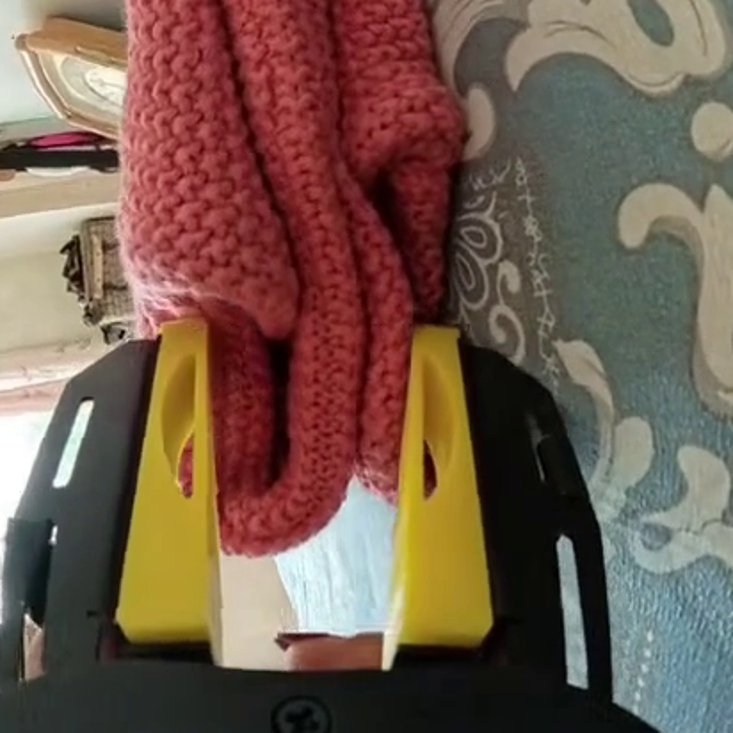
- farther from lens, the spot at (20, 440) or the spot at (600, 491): The spot at (20, 440)
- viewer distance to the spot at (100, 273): 198.3 centimeters
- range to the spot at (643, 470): 10.0 centimeters
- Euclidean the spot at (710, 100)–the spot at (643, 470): 7.4 centimeters
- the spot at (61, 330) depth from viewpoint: 263.3 centimeters
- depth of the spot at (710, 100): 6.8 centimeters
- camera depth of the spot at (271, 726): 4.5 centimeters
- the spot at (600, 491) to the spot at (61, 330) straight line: 315.3 centimeters
